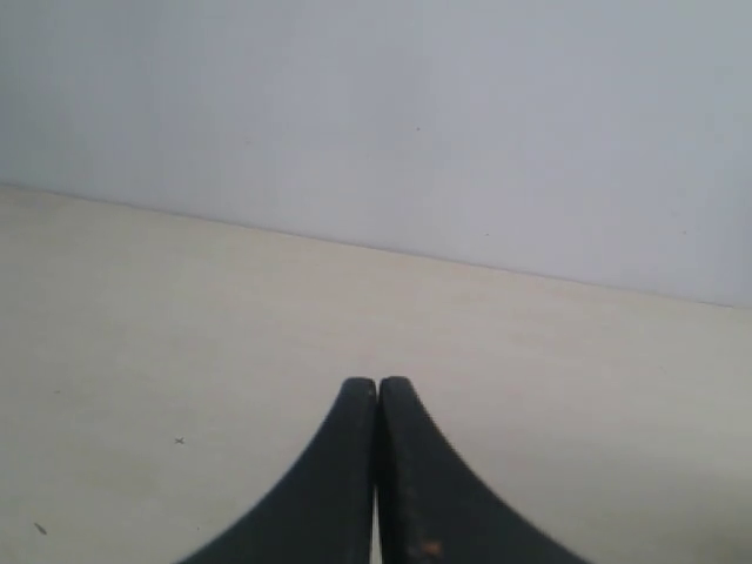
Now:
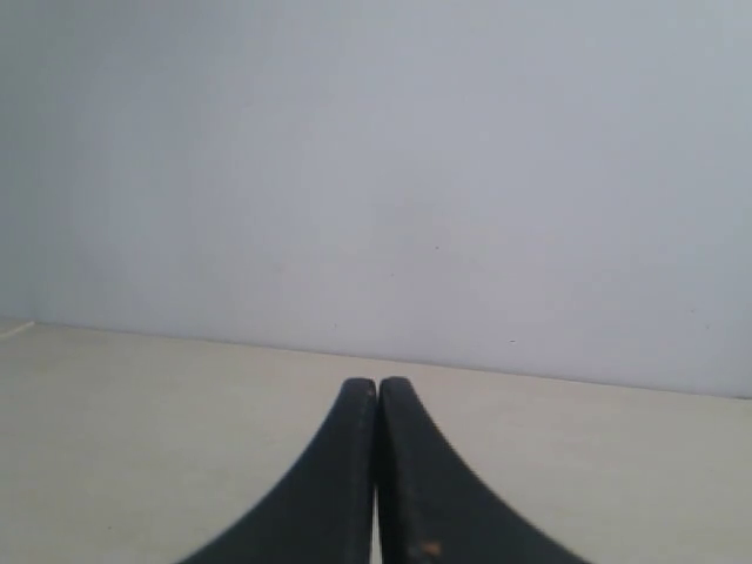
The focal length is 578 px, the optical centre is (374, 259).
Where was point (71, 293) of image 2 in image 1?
[19, 151]
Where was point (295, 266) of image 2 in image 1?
[265, 138]
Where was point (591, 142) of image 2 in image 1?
[600, 19]
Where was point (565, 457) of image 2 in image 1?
[529, 349]
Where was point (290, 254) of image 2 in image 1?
[260, 125]
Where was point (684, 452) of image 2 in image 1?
[646, 351]
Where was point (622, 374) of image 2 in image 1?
[593, 272]
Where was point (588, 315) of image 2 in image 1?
[568, 211]
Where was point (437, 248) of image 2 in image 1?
[419, 129]
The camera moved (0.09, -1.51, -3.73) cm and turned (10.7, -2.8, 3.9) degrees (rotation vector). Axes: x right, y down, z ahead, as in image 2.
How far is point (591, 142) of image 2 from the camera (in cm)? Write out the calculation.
Same point in image 1: (600, 19)
Lens distortion: small
Corrected for the turn = (600, 19) rotated by (-10.7, 2.8, -3.9) degrees = (606, 120)
Parallax in y = 120 - 142 = -22 px
Pixels from centre = 120 - 259 = -139 px
Depth = (focal length * move down - pixels from centre * move ahead) / parallax = (578 * (-1.51) - (-139) * (-3.73)) / (-22) = (-872.78 - 518.47) / (-22) = -1391.25 / (-22) = 63.2 cm
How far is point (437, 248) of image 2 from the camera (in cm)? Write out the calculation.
Same point in image 1: (419, 129)
Lens distortion: small
Corrected for the turn = (419, 129) rotated by (-10.7, 2.8, -3.9) degrees = (441, 235)
Parallax in y = 235 - 248 = -13 px
Pixels from centre = 235 - 259 = -24 px
Depth = (focal length * move down - pixels from centre * move ahead) / parallax = (578 * (-1.51) - (-24) * (-3.73)) / (-13) = (-872.78 - 89.52) / (-13) = -962.3 / (-13) = 74.0 cm
